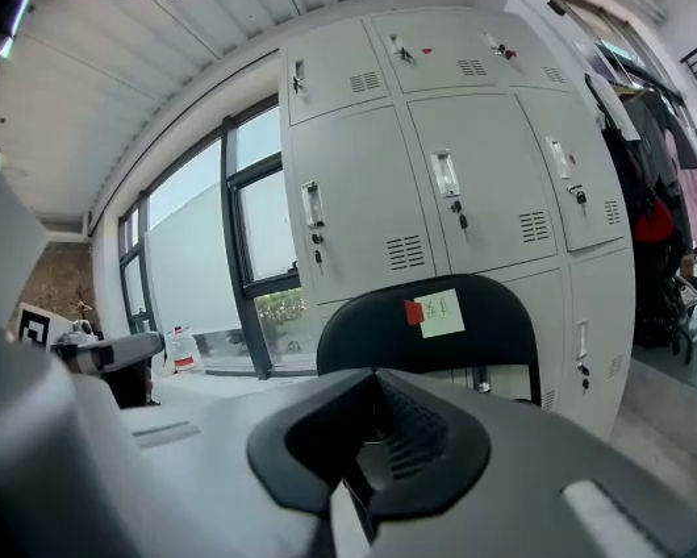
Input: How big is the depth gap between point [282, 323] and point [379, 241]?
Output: Roughly 100 centimetres.
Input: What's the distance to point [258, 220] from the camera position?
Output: Roughly 135 centimetres.
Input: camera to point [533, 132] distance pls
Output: Roughly 27 centimetres.
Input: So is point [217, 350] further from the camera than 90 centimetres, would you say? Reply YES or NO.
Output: YES.
